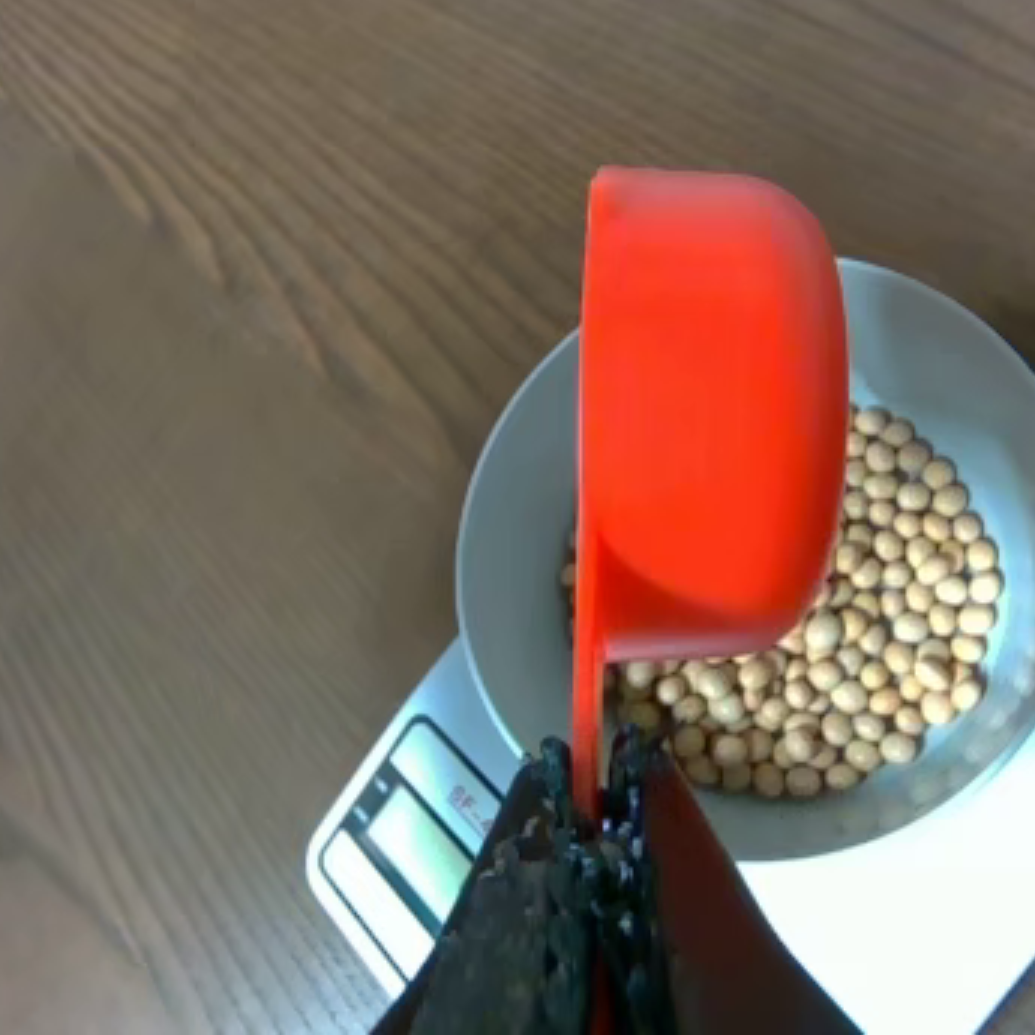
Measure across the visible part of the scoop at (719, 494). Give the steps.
Physical size ≈ 2.6 cm
Opposite edges: (579, 491), (837, 497)
Size in pixels = sqrt((837 - 579)^2 + (497 - 491)^2) = 258 px
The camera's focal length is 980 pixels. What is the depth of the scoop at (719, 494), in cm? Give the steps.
Distance from the camera = focal length * physical size / size in pixels = 980 * 2.6 / 258 = 9.9 cm
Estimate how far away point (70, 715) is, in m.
0.34
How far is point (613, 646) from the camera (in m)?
0.10
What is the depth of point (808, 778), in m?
0.20
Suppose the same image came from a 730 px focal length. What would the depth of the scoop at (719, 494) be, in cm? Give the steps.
Distance from the camera = focal length * physical size / size in pixels = 730 * 2.6 / 258 = 7.4 cm
